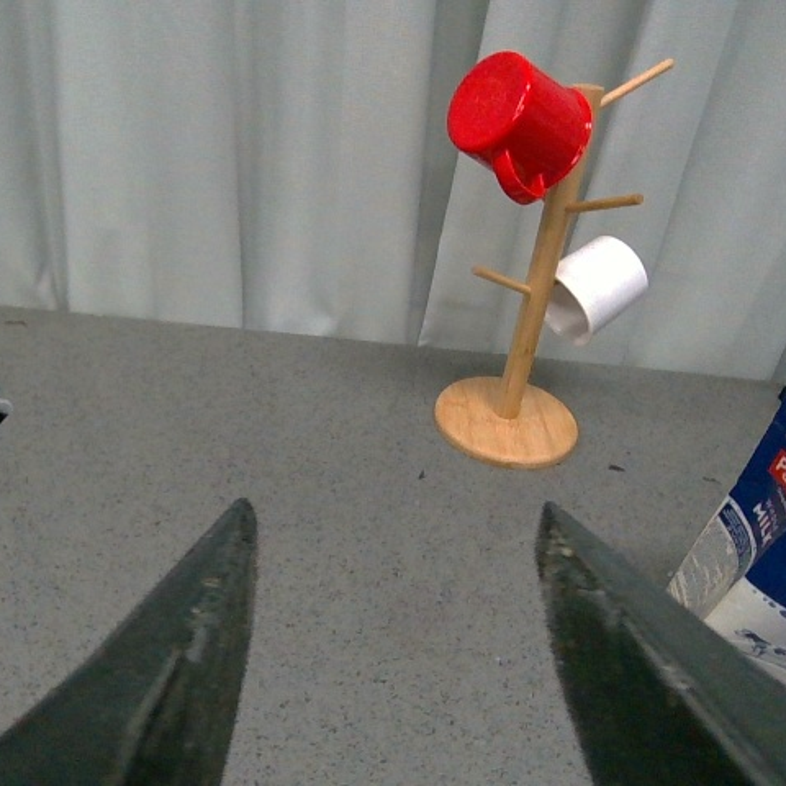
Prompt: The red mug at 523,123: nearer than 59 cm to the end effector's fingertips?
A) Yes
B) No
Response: A)

